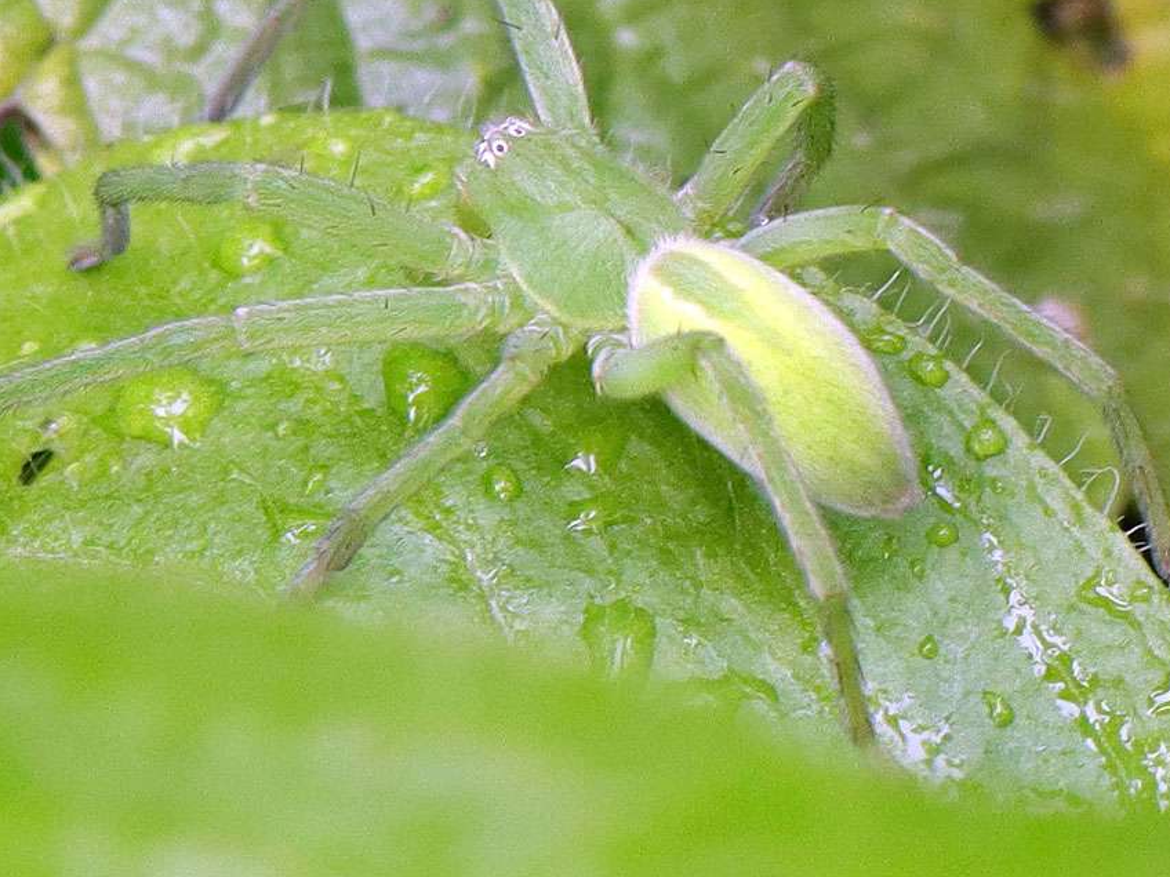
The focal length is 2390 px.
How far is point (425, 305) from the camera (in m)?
0.049
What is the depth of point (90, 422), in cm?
4.6
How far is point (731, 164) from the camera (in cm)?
5.6
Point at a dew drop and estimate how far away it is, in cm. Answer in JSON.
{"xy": [166, 407], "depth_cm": 4.6}
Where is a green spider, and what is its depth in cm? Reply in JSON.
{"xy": [584, 297], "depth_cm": 5.2}
